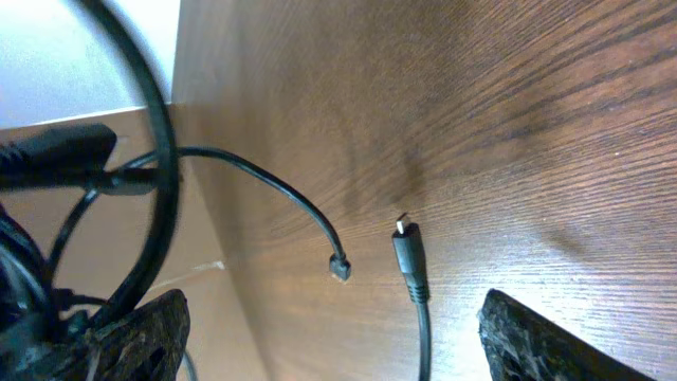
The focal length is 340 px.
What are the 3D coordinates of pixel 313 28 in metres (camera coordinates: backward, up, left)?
(-0.276, 0.130, 0.018)

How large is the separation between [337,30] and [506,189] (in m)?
0.164

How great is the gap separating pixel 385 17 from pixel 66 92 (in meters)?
0.709

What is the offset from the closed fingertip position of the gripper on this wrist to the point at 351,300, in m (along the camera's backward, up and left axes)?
(-0.257, -0.079, -0.017)

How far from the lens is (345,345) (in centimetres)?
39.5

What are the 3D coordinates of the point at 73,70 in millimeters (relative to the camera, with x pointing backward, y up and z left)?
(-607, 212, 468)

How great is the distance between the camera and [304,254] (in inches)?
16.52

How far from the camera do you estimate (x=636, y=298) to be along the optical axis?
0.142m

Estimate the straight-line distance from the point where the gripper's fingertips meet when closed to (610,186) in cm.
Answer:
12.5

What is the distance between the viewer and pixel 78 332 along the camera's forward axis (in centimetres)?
13.5

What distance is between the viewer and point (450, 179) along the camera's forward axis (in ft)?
0.671

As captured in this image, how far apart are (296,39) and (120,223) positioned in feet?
2.096

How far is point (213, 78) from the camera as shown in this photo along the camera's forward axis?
0.527 meters

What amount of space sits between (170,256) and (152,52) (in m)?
0.425

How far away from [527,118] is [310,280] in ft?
1.077

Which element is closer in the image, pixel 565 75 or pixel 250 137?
pixel 565 75

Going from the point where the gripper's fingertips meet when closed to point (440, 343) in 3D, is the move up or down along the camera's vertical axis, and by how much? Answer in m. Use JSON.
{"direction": "down", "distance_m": 0.080}

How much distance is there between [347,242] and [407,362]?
11.6 cm

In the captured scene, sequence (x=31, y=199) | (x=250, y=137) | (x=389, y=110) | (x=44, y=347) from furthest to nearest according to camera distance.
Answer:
(x=31, y=199)
(x=250, y=137)
(x=389, y=110)
(x=44, y=347)

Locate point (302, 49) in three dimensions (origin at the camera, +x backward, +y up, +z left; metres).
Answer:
(-0.298, 0.122, 0.029)

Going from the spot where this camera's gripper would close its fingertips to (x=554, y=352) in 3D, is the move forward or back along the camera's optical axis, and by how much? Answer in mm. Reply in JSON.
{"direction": "back", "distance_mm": 30}

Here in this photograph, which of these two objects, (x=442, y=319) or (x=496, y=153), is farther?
(x=442, y=319)

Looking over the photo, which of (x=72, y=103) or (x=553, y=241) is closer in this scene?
(x=553, y=241)

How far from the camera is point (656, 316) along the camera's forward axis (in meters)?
0.138

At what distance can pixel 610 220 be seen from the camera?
0.463 feet

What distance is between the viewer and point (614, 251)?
0.143 meters

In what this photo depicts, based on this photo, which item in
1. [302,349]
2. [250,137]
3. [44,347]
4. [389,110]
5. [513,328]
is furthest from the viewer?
[302,349]
